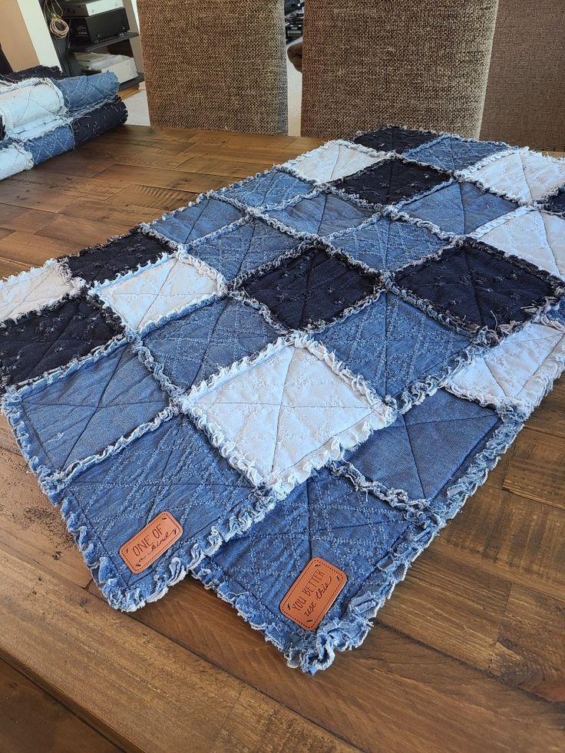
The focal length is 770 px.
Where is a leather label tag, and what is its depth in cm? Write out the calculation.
Pixel: (313, 593)
Opposite edges: (294, 622), (332, 565)
Apparent span = √((332 - 294)² + (622 - 565)²) = 69 px
Real span ≈ 4.6 cm
Depth = focal length · real span / apparent span = 770 · 4.6 / 69 = 51.3 cm
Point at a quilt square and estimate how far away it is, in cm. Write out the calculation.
Pixel: (151, 493)
Opposite edges: (88, 550), (228, 464)
Apparent span = √((228 - 88)² + (550 - 464)²) = 164 px
Real span ≈ 12.3 cm
Depth = focal length · real span / apparent span = 770 · 12.3 / 164 = 57.8 cm
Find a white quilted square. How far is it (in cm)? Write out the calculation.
Pixel: (287, 414)
Opposite edges: (199, 424), (385, 406)
Apparent span = √((385 - 199)² + (424 - 406)²) = 187 px
Real span ≈ 15.4 cm
Depth = focal length · real span / apparent span = 770 · 15.4 / 187 = 63.4 cm
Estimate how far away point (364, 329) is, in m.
0.709
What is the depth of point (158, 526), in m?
0.559
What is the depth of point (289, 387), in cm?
65.8
